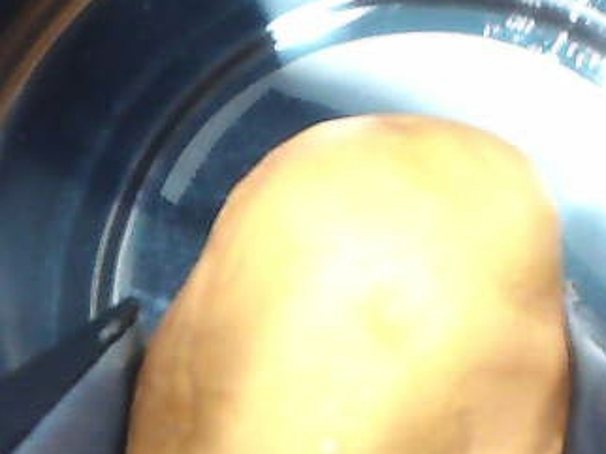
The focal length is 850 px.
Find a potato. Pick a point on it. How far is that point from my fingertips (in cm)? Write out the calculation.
Where the fingertips would meet: at (345, 321), depth ≈ 13.4 cm
Potato: at (352, 347), depth ≈ 10.3 cm
Forward = object depth - fingertip depth = 10.3 - 13.4 = -3.1 cm
Right of the fingertips ≈ 0.1 cm
Down from the fingertips ≈ -0.3 cm
Distance = √(forward² + right² + down²) = √((-3.1)² + 0.1² + (-0.3)²) = 3.1 cm
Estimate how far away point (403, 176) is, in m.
0.113
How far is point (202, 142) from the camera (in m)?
0.193
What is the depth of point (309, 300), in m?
0.106
